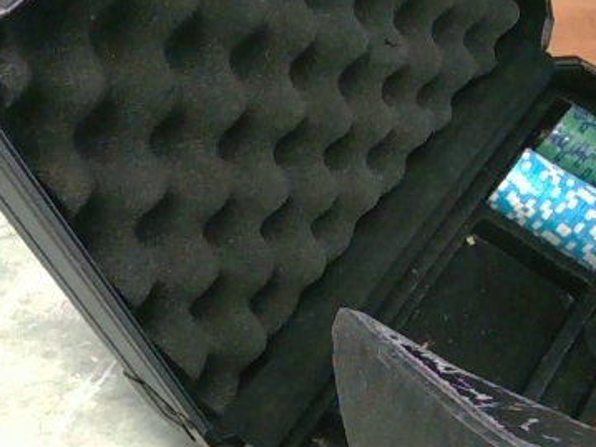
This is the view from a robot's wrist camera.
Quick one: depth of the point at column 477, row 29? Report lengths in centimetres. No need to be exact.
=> 43 cm
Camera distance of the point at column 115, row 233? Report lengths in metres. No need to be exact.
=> 0.26 m
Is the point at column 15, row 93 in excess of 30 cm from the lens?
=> no
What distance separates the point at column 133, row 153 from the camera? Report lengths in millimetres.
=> 258 mm
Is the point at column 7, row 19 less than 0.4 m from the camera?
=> yes
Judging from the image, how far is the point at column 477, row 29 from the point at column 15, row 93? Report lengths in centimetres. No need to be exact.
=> 30 cm
